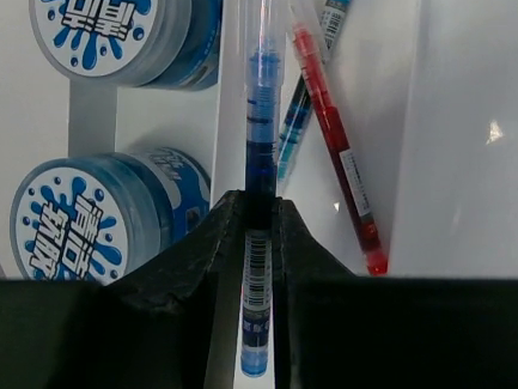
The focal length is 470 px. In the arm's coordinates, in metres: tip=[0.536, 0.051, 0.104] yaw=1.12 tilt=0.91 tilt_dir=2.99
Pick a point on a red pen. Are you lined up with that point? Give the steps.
Red pen: at (337, 146)
Going straight down, the gripper lands at: (322, 188)
Error right in the image ≈ 0.010 m
Error up in the image ≈ 0.019 m
Image right, in the arm's axes = (cos(yaw), sin(yaw)) = (cos(1.12), sin(1.12)) = (0.436, 0.900)
Image up, in the arm's axes = (-sin(yaw), cos(yaw)) = (-0.900, 0.436)
Move = error right * image right + error up * image up = 0.010 * (0.436, 0.900) + 0.019 * (-0.900, 0.436) = (-0.013, 0.017) m
Goal = tip + move = (0.536, 0.051) + (-0.013, 0.017) = (0.523, 0.068) m
Length of the move = sqrt((-0.013)^2 + 0.017^2) = 0.021 m
Lined up (within 0.02 m)? 0.021 >= 0.02, so no
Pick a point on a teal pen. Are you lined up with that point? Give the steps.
Teal pen: at (328, 14)
Going straight down, the gripper lands at: (322, 188)
Error right in the image ≈ 0.003 m
Error up in the image ≈ 0.078 m
Image right, in the arm's axes = (cos(yaw), sin(yaw)) = (cos(1.12), sin(1.12)) = (0.436, 0.900)
Image up, in the arm's axes = (-sin(yaw), cos(yaw)) = (-0.900, 0.436)
Move = error right * image right + error up * image up = 0.003 * (0.436, 0.900) + 0.078 * (-0.900, 0.436) = (-0.069, 0.037) m
Goal = tip + move = (0.536, 0.051) + (-0.069, 0.037) = (0.467, 0.088) m
Length of the move = sqrt((-0.069)^2 + 0.037^2) = 0.078 m
Lined up (within 0.02 m)? 0.078 >= 0.02, so no
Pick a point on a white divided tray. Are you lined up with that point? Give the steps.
White divided tray: at (517, 104)
Going straight down, the gripper lands at: (322, 188)
Error right in the image ≈ 0.082 m
Error up in the image ≈ 0.037 m
Image right, in the arm's axes = (cos(yaw), sin(yaw)) = (cos(1.12), sin(1.12)) = (0.436, 0.900)
Image up, in the arm's axes = (-sin(yaw), cos(yaw)) = (-0.900, 0.436)
Move = error right * image right + error up * image up = 0.082 * (0.436, 0.900) + 0.037 * (-0.900, 0.436) = (0.002, 0.090) m
Goal = tip + move = (0.536, 0.051) + (0.002, 0.090) = (0.538, 0.141) m
Length of the move = sqrt(0.002^2 + 0.090^2) = 0.090 m
Lined up (within 0.02 m)? 0.090 >= 0.02, so no
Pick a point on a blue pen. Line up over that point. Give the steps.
Blue pen: at (262, 80)
Going straight down, the gripper lands at: (322, 188)
Error right in the image ≈ 0.007 m, after correcting for the viewing angle (in raw pixels, the point is left of the landing spot)
Error up in the image ≈ 0.038 m
Image right, in the arm's axes = (cos(yaw), sin(yaw)) = (cos(1.12), sin(1.12)) = (0.436, 0.900)
Image up, in the arm's axes = (-sin(yaw), cos(yaw)) = (-0.900, 0.436)
Move = error right * image right + error up * image up = 0.007 * (0.436, 0.900) + 0.038 * (-0.900, 0.436) = (-0.031, 0.023) m
Goal = tip + move = (0.536, 0.051) + (-0.031, 0.023) = (0.505, 0.074) m
Length of the move = sqrt((-0.031)^2 + 0.023^2) = 0.039 m
Lined up to begin with (within 0.02 m)? 0.039 >= 0.02, so no
